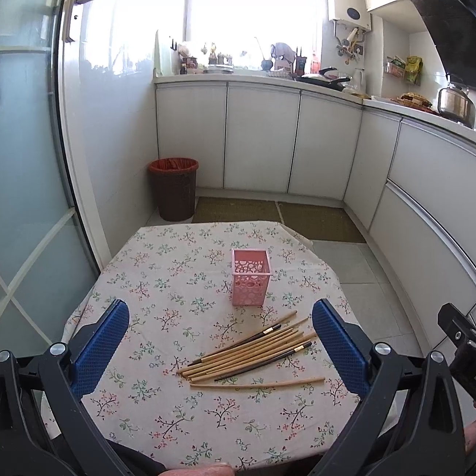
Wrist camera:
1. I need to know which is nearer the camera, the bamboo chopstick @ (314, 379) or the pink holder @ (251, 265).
The bamboo chopstick is nearer.
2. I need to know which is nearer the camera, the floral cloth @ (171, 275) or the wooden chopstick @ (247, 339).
The wooden chopstick is nearer.
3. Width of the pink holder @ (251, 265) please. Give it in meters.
0.070 meters wide.
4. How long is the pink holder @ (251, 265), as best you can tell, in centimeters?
It's 11.9 centimeters long.
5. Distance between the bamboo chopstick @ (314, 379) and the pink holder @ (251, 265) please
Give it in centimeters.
The distance is about 27.3 centimeters.
